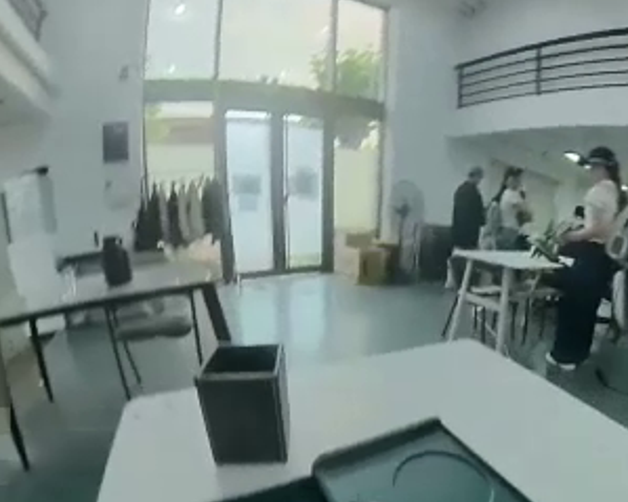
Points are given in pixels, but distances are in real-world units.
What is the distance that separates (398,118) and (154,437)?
5.562 meters

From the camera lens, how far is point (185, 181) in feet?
13.569

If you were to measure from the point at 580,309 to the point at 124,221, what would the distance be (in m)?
4.674

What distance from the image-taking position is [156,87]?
4037 millimetres

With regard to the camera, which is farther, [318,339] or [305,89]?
[305,89]

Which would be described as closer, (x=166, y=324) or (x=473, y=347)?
(x=473, y=347)

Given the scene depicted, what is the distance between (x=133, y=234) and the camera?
376.3 cm

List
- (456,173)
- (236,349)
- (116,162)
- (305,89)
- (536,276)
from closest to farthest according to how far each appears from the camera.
(236,349)
(536,276)
(116,162)
(305,89)
(456,173)

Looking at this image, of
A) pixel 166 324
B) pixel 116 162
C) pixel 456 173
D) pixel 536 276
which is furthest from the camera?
pixel 456 173

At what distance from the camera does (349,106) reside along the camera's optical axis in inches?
199.34

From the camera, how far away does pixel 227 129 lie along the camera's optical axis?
4520mm

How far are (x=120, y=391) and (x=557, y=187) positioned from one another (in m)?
8.192

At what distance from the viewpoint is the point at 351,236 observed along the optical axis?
4.918 meters

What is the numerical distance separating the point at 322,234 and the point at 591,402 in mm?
4277

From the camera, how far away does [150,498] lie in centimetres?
26.7

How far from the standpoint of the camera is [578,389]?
155.7 cm

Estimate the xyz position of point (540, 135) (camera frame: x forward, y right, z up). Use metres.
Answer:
(4.201, 3.287, 1.952)

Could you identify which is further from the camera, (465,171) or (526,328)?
(465,171)

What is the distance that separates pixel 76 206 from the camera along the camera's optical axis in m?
3.523

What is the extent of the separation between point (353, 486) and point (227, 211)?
4.365 meters

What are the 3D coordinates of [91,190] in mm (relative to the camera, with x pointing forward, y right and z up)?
(3584, -2632, 851)

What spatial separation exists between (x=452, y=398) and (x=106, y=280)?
5.264 feet

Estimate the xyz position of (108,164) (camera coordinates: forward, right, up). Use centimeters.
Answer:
(364.9, -243.5, 113.3)
